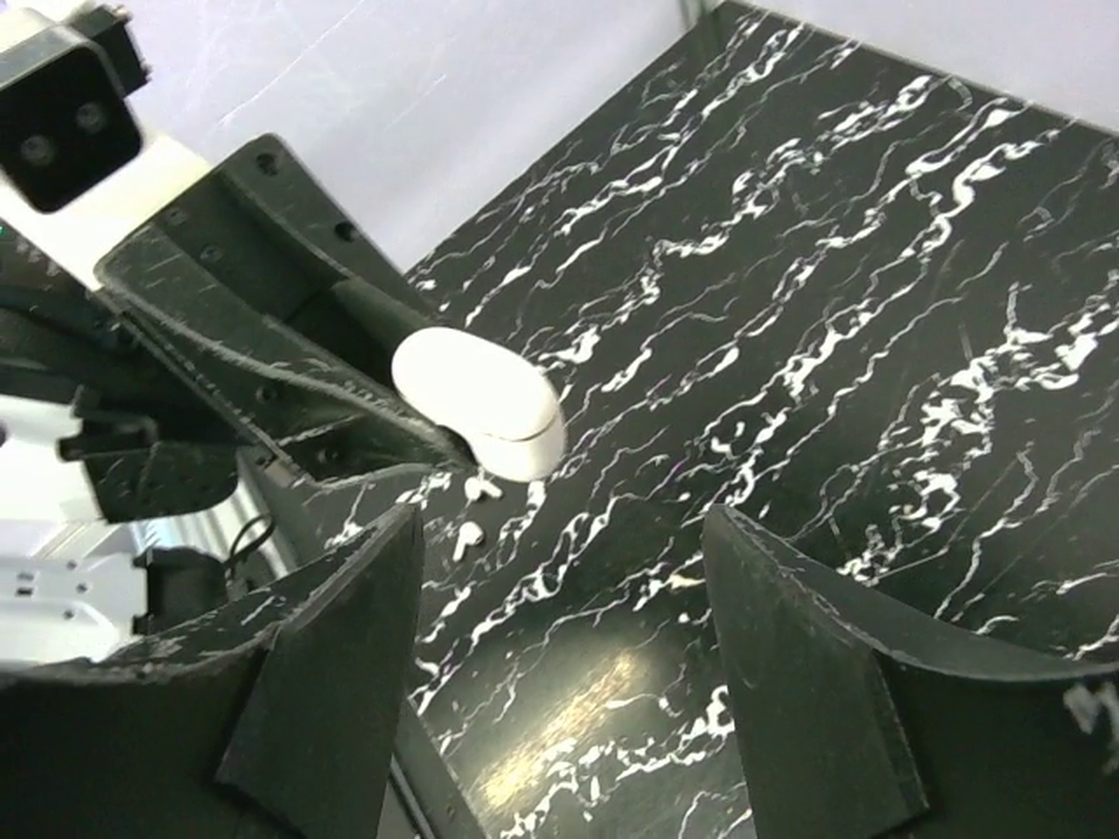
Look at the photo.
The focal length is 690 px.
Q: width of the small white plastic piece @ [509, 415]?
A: 27 mm
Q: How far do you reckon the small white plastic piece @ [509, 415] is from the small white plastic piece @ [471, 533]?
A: 395 mm
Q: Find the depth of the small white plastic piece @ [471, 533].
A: 562 mm
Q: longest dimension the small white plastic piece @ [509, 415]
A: 56 mm
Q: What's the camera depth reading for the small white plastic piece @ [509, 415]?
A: 183 mm
